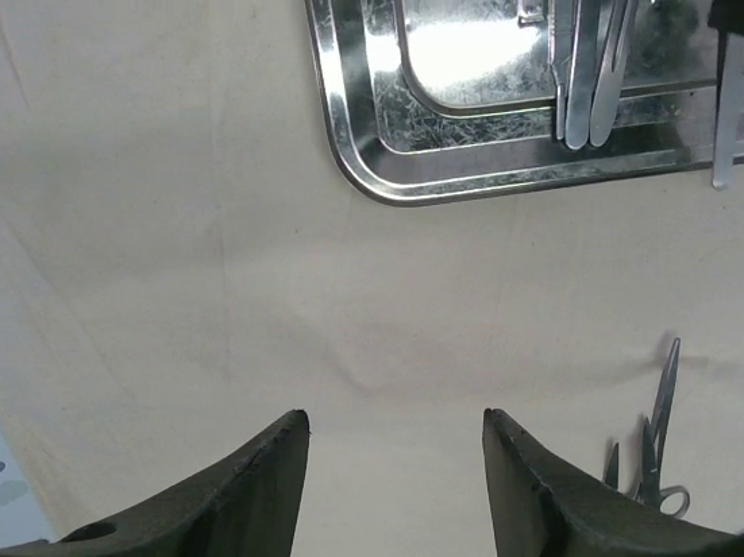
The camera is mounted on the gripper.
the small rectangular shiny steel tray at (x=442, y=91) forward offset from the fingertips along the tool axis	15 cm
